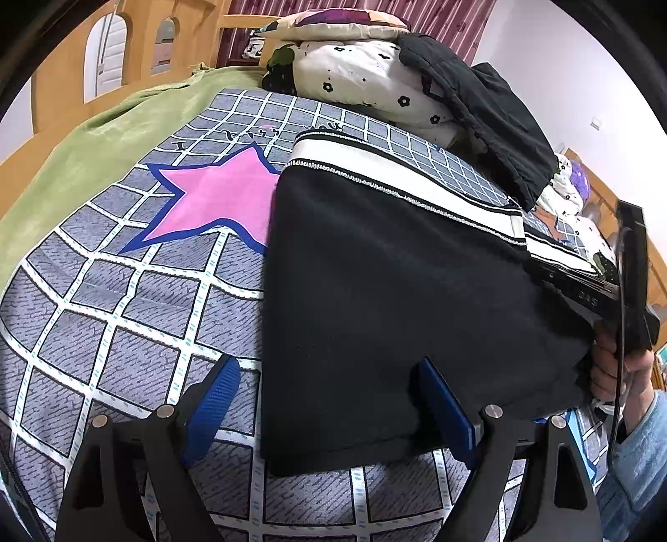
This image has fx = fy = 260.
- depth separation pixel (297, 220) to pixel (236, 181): 4.1 cm
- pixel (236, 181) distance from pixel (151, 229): 8.4 cm
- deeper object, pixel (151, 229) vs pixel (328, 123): Pixel (328, 123)
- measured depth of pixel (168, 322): 10.5 cm
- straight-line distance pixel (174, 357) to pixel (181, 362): 0.4 cm
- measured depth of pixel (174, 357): 9.6 cm
